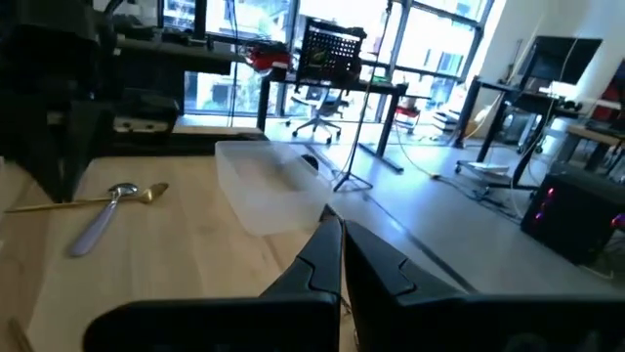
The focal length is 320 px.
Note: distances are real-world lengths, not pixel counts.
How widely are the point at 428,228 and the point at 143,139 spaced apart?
7.269 ft

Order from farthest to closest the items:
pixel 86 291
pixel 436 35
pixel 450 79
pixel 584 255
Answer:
pixel 450 79 → pixel 436 35 → pixel 584 255 → pixel 86 291

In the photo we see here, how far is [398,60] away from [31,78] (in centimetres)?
453.4

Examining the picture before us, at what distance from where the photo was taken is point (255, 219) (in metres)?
0.41

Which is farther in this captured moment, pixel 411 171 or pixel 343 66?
pixel 411 171

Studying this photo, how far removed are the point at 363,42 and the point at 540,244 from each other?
1998 millimetres

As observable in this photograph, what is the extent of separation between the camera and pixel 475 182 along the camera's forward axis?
3234 mm

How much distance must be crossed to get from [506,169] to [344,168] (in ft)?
5.63

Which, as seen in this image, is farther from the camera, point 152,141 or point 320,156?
point 320,156

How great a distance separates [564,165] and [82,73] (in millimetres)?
3022

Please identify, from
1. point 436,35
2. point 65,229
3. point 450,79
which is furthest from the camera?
point 450,79

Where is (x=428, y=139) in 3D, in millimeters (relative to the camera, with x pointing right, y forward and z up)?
(1517, 4404, 519)

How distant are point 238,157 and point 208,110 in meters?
3.10

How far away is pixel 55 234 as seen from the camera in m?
0.35

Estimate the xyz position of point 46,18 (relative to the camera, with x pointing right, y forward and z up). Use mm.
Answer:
(-183, 212, 106)

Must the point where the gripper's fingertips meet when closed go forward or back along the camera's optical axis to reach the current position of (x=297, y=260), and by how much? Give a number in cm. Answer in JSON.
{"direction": "back", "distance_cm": 3.6}

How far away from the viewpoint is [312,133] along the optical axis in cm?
360.9

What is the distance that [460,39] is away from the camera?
4.55 metres

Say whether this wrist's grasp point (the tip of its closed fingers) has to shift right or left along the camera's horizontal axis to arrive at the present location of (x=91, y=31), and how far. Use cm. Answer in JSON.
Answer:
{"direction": "left", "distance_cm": 17.6}

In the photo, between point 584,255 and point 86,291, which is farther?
point 584,255

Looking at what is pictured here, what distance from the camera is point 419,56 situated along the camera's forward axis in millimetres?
4419

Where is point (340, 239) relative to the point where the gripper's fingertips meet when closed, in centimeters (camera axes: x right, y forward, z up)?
(-0.5, -2.3, 0.2)

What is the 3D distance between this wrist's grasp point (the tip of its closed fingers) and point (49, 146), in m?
0.23

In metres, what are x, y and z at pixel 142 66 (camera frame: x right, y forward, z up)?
(-0.480, 0.856, 0.301)

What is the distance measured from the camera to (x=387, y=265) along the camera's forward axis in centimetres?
7.1

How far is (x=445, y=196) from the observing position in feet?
9.27

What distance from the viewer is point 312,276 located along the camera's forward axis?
0.07 metres
